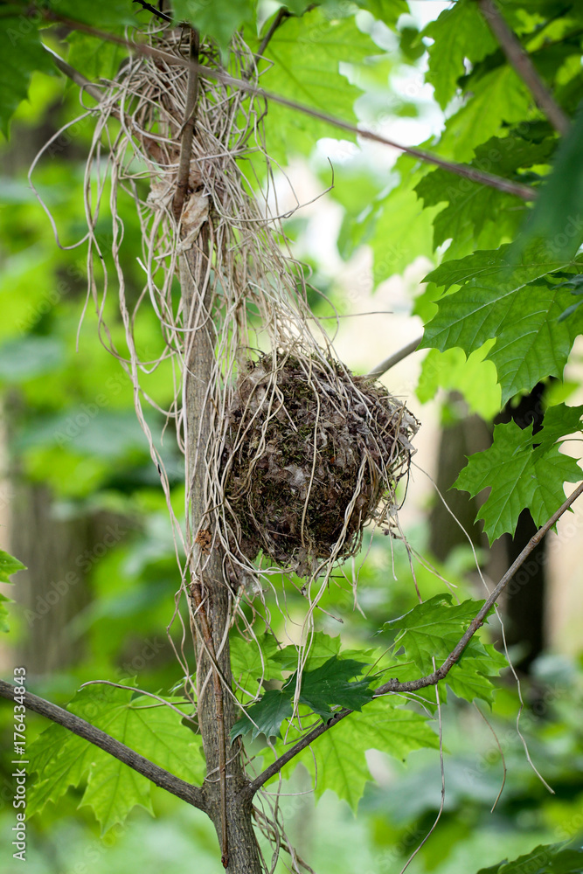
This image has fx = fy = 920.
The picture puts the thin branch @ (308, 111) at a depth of 396 millimetres.
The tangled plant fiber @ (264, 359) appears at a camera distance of 567 millimetres.
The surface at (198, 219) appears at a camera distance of 571 millimetres.
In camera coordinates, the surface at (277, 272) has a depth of 585 millimetres.
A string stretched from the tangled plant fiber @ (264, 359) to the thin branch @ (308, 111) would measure 196 millimetres.
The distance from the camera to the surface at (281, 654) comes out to 560 millimetres.
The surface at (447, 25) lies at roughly 641 millimetres from the camera.
